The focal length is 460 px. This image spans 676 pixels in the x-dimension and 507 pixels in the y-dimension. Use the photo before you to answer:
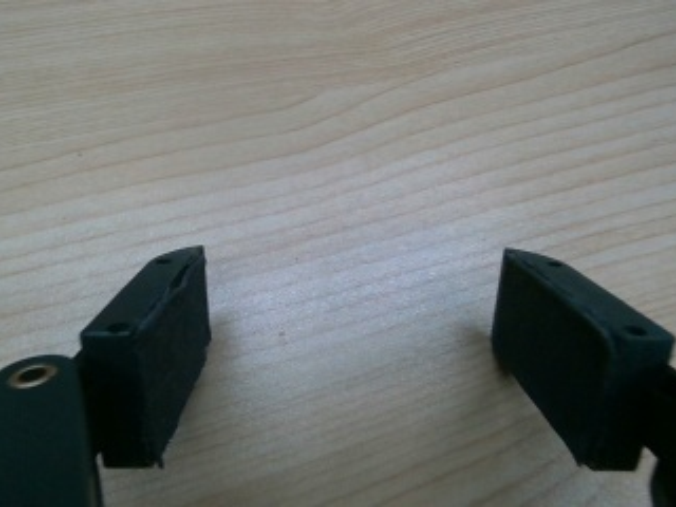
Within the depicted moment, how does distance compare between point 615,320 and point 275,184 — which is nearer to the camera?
point 615,320

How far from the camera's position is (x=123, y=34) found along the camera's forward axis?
158mm

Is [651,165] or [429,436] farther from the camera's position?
[651,165]

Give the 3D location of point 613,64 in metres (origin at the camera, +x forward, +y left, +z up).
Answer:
(0.164, -0.095, 0.066)

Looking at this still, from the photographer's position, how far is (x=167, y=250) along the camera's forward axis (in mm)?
118

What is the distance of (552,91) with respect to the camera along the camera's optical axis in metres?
0.155

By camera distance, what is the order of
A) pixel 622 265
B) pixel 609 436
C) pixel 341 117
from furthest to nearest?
pixel 341 117, pixel 622 265, pixel 609 436

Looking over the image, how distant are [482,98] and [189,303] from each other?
0.118 metres

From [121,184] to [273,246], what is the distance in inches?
1.91

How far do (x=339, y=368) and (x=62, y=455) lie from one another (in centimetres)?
6.6

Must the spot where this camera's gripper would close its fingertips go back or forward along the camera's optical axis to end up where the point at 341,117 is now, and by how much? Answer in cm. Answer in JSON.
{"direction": "forward", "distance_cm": 3.1}

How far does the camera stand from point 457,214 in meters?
0.129

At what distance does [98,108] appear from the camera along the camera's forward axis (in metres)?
0.140

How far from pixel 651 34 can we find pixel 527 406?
15.0 cm

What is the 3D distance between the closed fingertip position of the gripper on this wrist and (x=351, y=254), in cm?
1.1

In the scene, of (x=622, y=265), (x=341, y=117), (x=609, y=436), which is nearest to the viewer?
(x=609, y=436)

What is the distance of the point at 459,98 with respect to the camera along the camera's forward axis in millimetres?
152

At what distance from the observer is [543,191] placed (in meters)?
0.135

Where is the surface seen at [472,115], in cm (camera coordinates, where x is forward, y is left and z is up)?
(14.8, -4.2, 4.4)

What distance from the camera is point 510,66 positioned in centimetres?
16.1

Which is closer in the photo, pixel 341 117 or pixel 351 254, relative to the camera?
pixel 351 254

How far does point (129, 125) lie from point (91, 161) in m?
0.017

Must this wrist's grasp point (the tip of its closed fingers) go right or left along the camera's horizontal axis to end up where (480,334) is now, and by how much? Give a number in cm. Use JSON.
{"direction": "right", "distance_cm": 3.2}

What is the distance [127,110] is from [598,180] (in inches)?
5.68

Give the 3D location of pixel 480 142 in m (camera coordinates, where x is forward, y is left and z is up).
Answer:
(0.143, -0.043, 0.034)

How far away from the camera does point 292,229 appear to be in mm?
124

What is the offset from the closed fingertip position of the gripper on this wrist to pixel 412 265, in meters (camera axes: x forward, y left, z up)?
(0.007, -0.017, 0.005)
